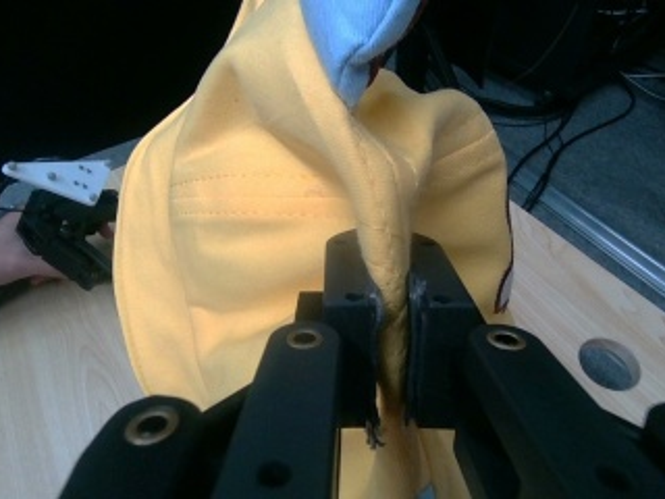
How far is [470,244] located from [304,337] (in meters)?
0.093

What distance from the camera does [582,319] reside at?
422 mm

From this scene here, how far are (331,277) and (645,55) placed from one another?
6.928ft

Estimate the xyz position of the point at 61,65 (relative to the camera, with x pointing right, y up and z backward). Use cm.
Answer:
(-70.5, 47.8, -116.8)

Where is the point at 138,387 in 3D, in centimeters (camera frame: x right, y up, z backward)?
(-17.6, -12.5, -40.8)

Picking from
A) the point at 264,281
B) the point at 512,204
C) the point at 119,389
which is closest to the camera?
the point at 264,281

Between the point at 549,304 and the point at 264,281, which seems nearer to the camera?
the point at 264,281

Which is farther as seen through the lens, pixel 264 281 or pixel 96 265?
pixel 96 265

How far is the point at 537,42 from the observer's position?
135.5 cm

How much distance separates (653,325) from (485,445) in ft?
1.441

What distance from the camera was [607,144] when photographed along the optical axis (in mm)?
1457

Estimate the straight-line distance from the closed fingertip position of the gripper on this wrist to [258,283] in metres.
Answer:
0.036

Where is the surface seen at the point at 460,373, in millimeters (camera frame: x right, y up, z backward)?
(22, -21, -77)

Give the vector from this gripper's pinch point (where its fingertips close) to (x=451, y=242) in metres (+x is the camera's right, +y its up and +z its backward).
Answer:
(0.030, 0.009, -0.037)

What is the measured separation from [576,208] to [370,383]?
4.585 feet

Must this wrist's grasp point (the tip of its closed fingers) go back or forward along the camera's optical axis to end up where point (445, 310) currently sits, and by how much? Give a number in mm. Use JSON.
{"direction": "back", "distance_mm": 35}

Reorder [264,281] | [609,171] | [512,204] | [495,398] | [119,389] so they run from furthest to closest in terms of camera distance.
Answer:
1. [609,171]
2. [512,204]
3. [119,389]
4. [264,281]
5. [495,398]

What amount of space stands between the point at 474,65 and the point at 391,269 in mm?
1663

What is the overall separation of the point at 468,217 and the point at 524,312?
32.6 centimetres

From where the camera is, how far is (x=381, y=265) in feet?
0.292

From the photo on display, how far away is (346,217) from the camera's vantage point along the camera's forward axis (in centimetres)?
12.0

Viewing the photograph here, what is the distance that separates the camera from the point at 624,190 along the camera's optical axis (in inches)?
52.22

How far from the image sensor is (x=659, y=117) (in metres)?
1.520

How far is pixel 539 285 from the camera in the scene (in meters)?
0.449

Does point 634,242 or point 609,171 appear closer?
point 634,242

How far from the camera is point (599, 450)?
0.165 ft

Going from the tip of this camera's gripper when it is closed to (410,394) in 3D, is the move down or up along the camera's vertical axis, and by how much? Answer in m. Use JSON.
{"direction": "down", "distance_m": 0.021}
